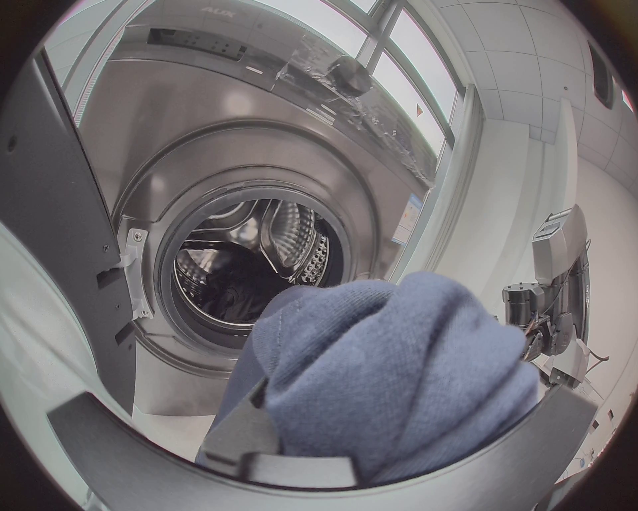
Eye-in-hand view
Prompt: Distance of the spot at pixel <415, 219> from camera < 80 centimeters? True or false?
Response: true

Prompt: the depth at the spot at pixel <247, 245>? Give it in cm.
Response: roughly 48.1 centimeters

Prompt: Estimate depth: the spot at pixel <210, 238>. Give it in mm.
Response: roughly 429 millimeters

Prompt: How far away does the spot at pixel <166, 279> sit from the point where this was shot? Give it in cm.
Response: roughly 16.9 centimeters

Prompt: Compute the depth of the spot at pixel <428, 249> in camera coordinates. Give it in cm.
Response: roughly 164.3 centimeters

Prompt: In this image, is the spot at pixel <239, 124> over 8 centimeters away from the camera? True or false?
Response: true

